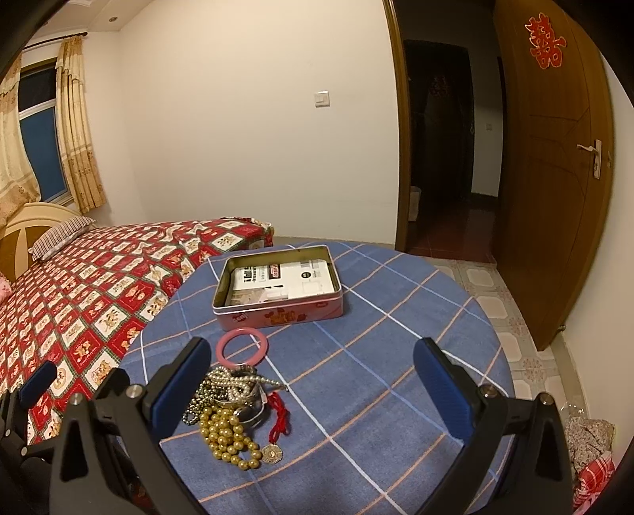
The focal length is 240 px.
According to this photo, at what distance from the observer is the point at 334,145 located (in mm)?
1310

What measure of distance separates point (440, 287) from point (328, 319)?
0.672 ft

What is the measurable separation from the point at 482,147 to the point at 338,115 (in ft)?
7.379

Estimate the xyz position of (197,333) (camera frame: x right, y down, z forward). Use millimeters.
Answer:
(-183, 103, 358)

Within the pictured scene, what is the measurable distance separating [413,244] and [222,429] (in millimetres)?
1825

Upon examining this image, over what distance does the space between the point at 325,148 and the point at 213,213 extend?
102.5 cm

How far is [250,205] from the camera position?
5.545ft

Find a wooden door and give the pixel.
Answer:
(554,178)

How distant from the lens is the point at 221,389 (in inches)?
10.19

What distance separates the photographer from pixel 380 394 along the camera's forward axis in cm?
24.8

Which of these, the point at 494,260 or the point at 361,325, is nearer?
the point at 361,325

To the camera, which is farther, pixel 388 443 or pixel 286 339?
pixel 286 339

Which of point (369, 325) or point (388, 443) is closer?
point (388, 443)

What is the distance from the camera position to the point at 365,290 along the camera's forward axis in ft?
1.355

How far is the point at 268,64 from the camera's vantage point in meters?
1.089

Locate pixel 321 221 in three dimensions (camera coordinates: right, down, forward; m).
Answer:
(0.083, -0.334, 1.622)

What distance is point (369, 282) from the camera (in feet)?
1.406

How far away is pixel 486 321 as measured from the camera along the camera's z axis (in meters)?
0.293
